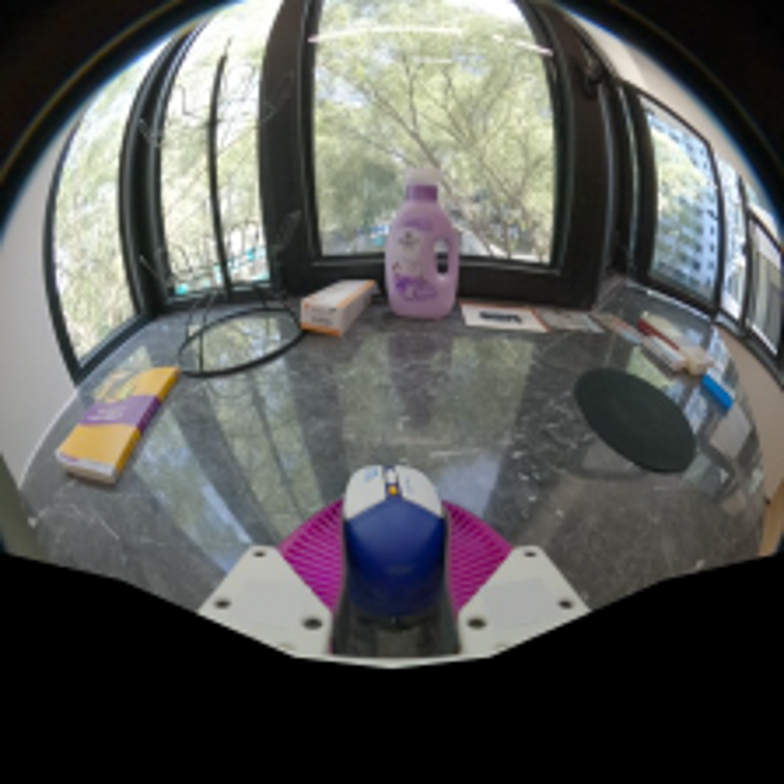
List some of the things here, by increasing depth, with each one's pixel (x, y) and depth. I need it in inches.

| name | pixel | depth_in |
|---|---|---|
| white and orange box | [334, 309] | 18.4 |
| purple detergent bottle | [411, 281] | 19.8 |
| black wire basket | [169, 267] | 25.6 |

